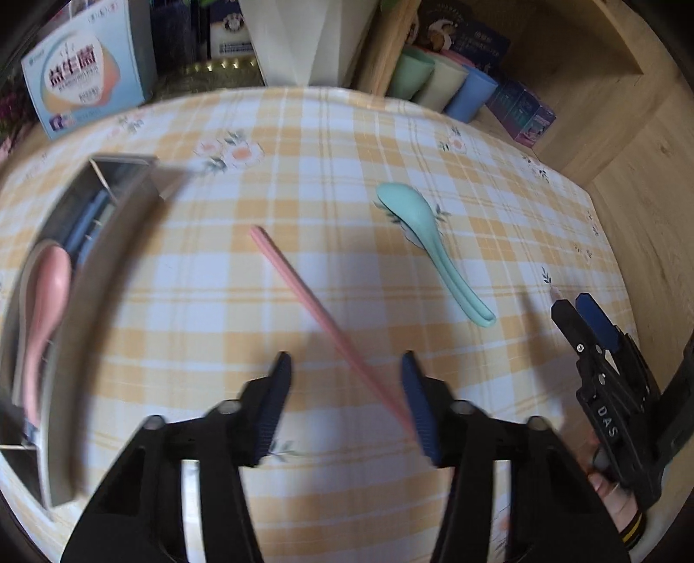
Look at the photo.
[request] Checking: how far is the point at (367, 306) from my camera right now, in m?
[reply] 0.178 metres
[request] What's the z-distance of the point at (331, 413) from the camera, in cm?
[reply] 14.6 centimetres
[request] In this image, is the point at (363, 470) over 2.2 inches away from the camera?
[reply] yep
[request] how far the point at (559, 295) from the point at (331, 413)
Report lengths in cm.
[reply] 27.2 centimetres
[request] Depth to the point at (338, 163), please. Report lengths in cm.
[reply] 22.7 centimetres
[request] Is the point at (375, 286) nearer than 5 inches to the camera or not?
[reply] nope
